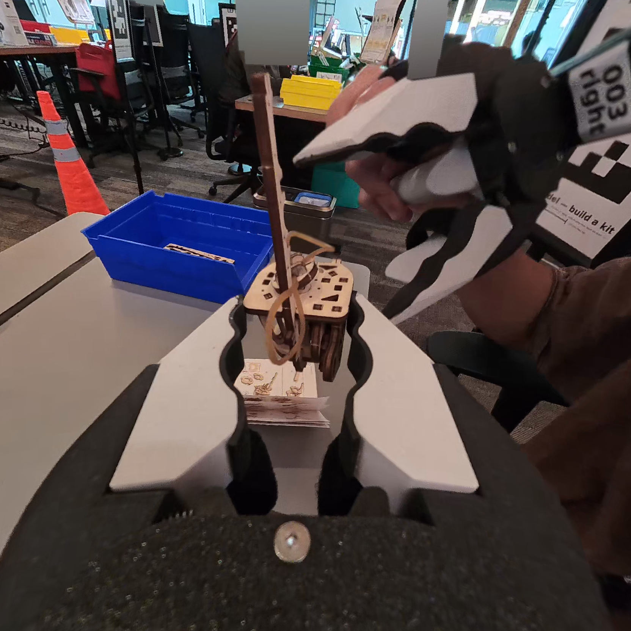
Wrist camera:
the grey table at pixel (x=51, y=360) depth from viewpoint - 42 cm
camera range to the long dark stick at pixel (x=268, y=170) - 9 cm
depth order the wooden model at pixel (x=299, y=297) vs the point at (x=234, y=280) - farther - the point at (x=234, y=280)
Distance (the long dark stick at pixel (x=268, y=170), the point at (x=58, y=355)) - 52 cm
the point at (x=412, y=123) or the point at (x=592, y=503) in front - the point at (x=412, y=123)
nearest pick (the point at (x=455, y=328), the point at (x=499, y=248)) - the point at (x=499, y=248)
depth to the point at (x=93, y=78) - 221 cm
